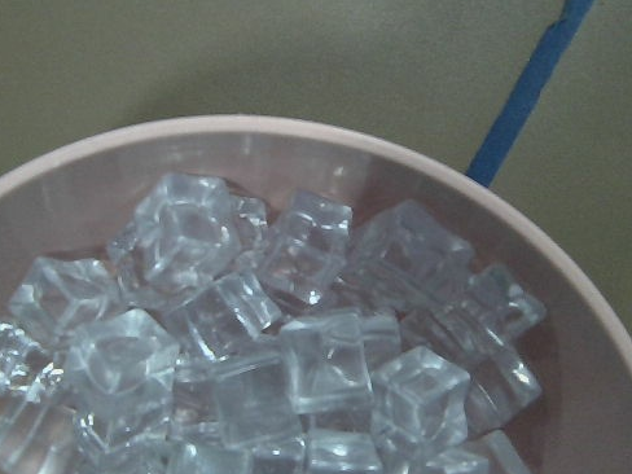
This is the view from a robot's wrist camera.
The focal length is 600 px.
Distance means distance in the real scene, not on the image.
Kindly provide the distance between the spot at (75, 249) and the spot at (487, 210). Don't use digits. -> twelve centimetres
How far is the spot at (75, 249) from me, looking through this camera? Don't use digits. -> seventeen centimetres
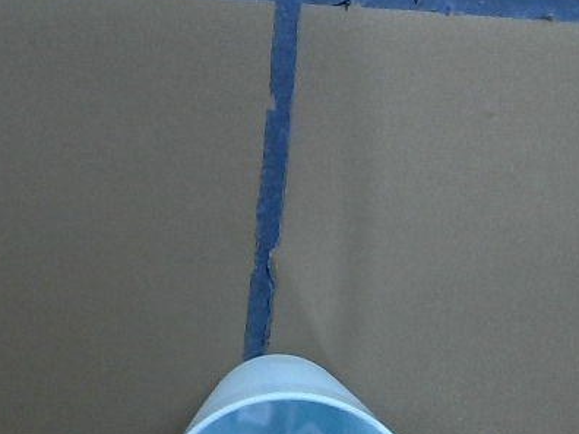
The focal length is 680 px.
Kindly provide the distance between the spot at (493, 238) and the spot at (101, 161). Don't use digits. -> fifteen centimetres
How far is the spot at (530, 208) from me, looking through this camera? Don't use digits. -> twenty-seven centimetres
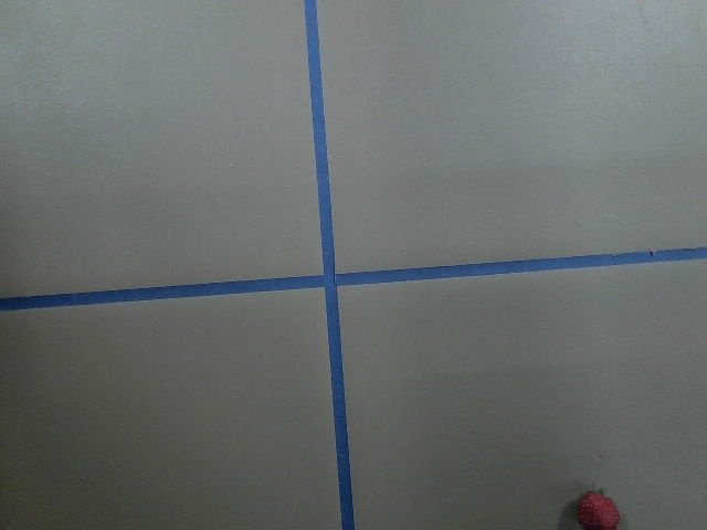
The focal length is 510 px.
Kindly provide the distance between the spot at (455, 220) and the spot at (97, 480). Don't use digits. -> thirty-six centimetres
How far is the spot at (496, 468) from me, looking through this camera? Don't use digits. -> forty-one centimetres
